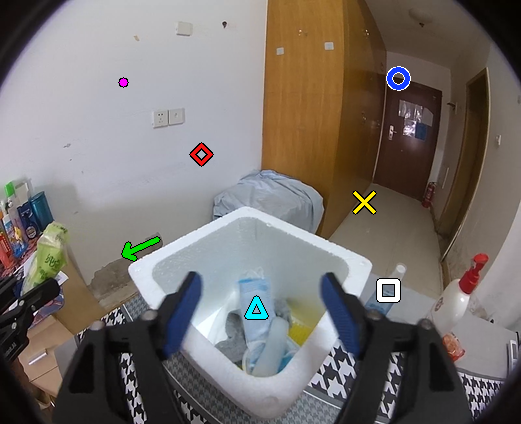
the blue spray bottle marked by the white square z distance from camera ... 23.2 cm
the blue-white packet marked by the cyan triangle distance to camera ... 22.0 cm
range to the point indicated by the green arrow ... 89.4 cm
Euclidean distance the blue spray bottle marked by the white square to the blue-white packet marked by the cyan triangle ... 18.8 cm
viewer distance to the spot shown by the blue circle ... 205.6 cm
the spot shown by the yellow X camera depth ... 246.5 cm
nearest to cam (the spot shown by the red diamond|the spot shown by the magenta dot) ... The spot shown by the magenta dot
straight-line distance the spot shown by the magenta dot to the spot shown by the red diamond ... 62.9 cm
